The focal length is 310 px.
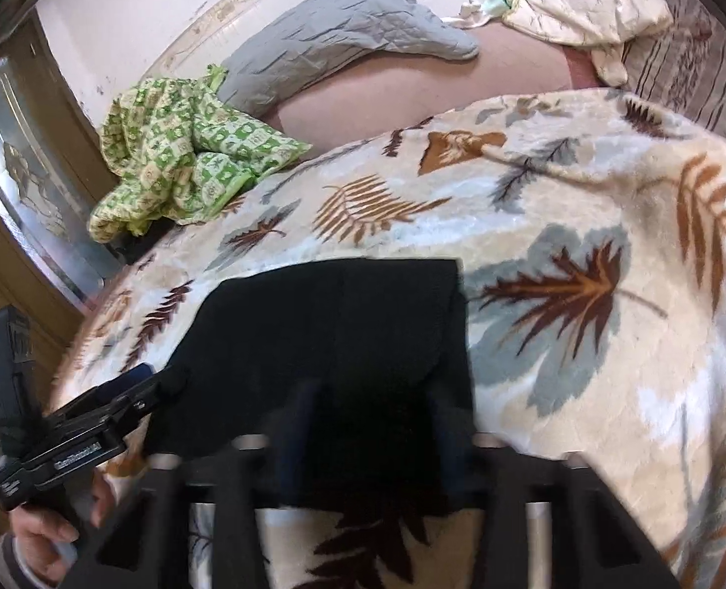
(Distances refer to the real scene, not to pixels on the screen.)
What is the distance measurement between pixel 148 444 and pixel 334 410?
0.508ft

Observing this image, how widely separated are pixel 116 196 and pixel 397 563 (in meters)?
0.886

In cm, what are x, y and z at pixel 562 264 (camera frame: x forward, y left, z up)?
(17.7, -13.6, 2.1)

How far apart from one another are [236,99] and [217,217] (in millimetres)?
286

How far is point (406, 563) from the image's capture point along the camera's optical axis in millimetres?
98

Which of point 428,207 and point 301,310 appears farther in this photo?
point 428,207

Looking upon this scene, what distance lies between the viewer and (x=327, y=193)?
0.405 meters

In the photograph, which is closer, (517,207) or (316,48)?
(517,207)

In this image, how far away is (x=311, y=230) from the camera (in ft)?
1.150

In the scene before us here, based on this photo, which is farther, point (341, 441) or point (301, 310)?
point (301, 310)

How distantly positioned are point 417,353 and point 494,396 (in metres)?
0.050

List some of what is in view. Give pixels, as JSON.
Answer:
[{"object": "glass door", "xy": [27, 185]}, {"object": "pants", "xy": [330, 339]}]

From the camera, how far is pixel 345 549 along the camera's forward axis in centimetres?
11.2

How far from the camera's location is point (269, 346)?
0.557 feet

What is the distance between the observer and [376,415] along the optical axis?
0.415 ft

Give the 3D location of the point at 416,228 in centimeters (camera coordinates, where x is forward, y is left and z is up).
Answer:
(27.1, -4.8, 6.0)

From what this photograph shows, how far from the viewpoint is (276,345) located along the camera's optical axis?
0.168 m

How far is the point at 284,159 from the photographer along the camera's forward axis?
54.6 cm
